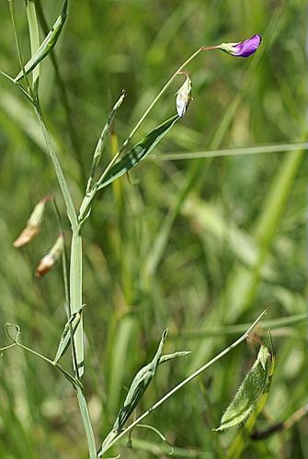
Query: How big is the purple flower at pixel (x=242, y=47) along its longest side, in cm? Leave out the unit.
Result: 1.2
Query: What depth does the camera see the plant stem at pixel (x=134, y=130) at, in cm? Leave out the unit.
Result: 37.3
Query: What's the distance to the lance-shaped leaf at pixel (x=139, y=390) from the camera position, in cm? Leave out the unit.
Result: 36.8
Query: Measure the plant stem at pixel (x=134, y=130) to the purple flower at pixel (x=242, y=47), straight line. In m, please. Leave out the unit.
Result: 0.040
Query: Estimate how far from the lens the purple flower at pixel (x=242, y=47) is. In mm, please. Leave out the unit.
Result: 372
